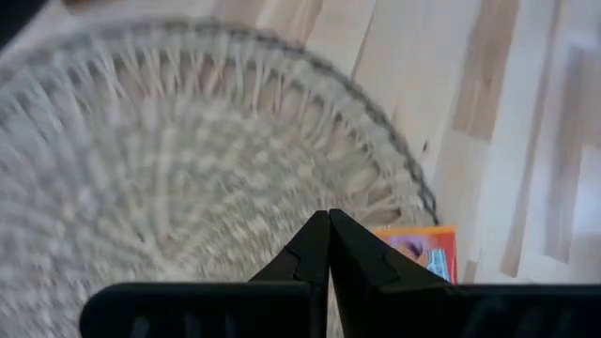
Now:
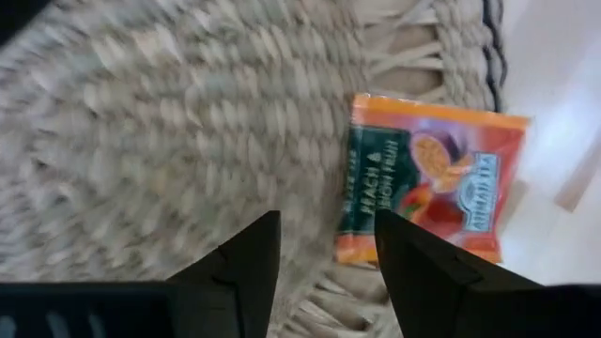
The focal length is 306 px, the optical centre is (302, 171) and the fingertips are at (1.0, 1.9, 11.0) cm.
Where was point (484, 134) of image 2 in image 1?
[431, 239]
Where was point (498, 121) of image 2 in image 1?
[437, 230]
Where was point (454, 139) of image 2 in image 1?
[414, 245]
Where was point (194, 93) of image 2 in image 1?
[275, 244]
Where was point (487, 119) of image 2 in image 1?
[431, 230]
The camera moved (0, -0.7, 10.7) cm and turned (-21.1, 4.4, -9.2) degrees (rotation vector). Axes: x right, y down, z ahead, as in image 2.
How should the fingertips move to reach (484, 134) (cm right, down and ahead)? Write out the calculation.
In image 1: (431, 239)
Lens distortion: small
Corrected for the turn = (431, 239) rotated by (21.1, -4.4, 9.2) degrees = (398, 142)
Disparity in x = 398 − 484 = -86 px
Pixels from centre = 398 − 302 = 96 px
Depth = (focal length × move right − pixels from centre × move ahead) / disparity = (306 × 0 − 96 × 10.7) / (-86) = (0 − 1027.2) / (-86) = -1027.2 / (-86) = 11.9 cm
Right of the camera = (x − centre x) × depth / focal length = (484 − 302) × 11.9 / 306 = 7.1 cm
Down from the camera = (y − centre y) × depth / focal length = (134 − 171) × 11.9 / 306 = -1.4 cm
From the fingertips = (right, down, depth) − fingertips = (7.1, -1.4, 11.9) − (1.0, 1.9, 11.0) = (6.1, -3.3, 0.9) cm
Is that point where the fingertips would close? no
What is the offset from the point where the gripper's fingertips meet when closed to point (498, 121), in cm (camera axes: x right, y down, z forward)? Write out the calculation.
In image 1: (437, 230)
Lens distortion: small
Corrected for the turn = (437, 230) rotated by (21.1, -4.4, 9.2) degrees = (406, 135)
Disparity in x = 406 − 498 = -92 px
Pixels from centre = 406 − 302 = 104 px
Depth = (focal length × move right − pixels from centre × move ahead) / disparity = (306 × 0 − 104 × 10.7) / (-92) = (0 − 1112.8) / (-92) = -1112.8 / (-92) = 12.1 cm
Right of the camera = (x − centre x) × depth / focal length = (498 − 302) × 12.1 / 306 = 7.8 cm
Down from the camera = (y − centre y) × depth / focal length = (121 − 171) × 12.1 / 306 = -2.0 cm
From the fingertips = (right, down, depth) − fingertips = (7.8, -2.0, 12.1) − (1.0, 1.9, 11.0) = (6.8, -3.9, 1.1) cm
Is that point where the fingertips would close? no
